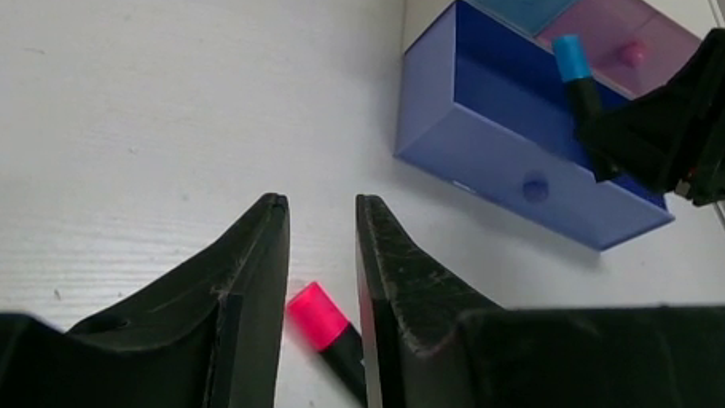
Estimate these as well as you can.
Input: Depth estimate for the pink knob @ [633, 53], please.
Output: Approximately 50.5 cm.
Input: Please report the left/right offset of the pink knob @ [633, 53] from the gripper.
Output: 24.1 cm to the right.
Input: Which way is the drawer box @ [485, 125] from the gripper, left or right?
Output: Right.
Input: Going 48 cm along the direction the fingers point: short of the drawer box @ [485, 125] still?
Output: No.
